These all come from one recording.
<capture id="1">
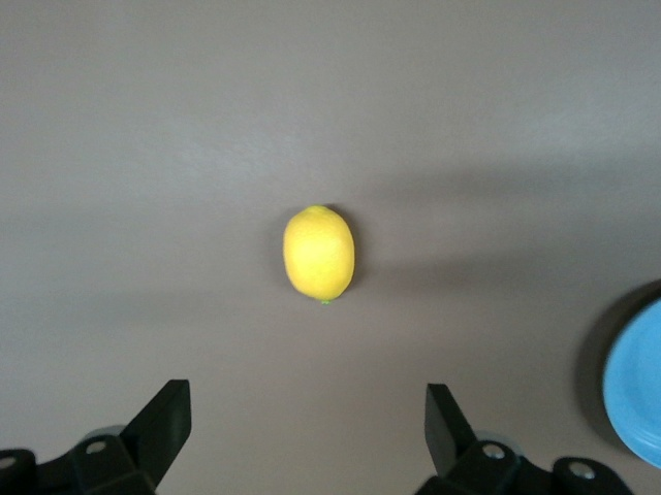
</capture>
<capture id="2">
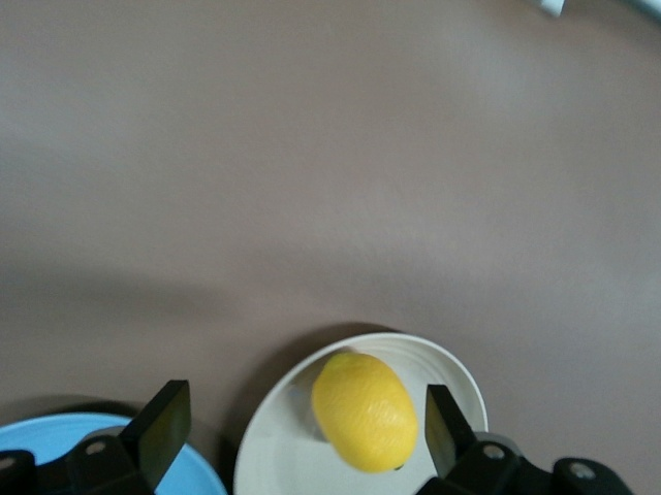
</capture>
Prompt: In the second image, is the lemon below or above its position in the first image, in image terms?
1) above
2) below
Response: 2)

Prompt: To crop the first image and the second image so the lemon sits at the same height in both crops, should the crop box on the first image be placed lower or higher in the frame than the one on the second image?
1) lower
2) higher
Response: 2)

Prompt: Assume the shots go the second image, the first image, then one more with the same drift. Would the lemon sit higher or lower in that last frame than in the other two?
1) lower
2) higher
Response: 2)

